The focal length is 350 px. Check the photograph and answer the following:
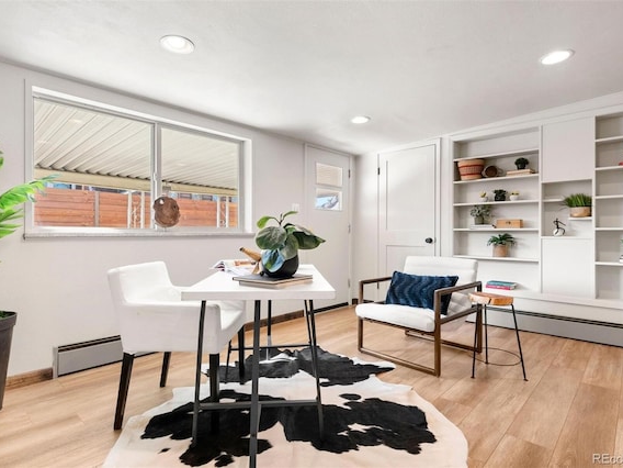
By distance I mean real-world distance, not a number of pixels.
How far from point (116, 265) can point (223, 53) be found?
1878 mm

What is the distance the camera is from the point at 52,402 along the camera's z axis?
7.06 feet

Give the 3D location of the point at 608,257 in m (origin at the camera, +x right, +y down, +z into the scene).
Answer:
(2.87, 0.23, 3.35)

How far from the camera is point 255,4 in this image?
72.3 inches

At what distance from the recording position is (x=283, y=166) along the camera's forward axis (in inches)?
168

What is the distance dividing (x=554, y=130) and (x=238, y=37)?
3.18 m

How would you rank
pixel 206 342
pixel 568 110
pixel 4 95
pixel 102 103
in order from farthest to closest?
1. pixel 568 110
2. pixel 102 103
3. pixel 4 95
4. pixel 206 342

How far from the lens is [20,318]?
7.97ft

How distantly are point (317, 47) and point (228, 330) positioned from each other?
5.99 feet

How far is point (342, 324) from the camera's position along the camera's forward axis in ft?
13.1

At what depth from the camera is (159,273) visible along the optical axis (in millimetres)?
2212

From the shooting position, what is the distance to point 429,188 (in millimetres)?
4425

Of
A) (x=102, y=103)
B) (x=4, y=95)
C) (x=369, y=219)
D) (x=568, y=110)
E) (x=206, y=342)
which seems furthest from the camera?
(x=369, y=219)

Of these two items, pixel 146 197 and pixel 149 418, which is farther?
pixel 146 197

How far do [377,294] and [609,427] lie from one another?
10.4 ft

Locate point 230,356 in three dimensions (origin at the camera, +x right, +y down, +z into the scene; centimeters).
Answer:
(-67, 102, 291)

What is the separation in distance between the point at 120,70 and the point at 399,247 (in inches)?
144

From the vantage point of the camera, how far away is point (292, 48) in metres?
2.26

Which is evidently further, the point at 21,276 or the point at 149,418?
the point at 21,276

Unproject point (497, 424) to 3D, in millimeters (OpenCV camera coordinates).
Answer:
(995, 1018, 1861)

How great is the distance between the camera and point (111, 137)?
10.1ft

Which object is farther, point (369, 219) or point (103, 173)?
point (369, 219)

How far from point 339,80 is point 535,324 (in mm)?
3084
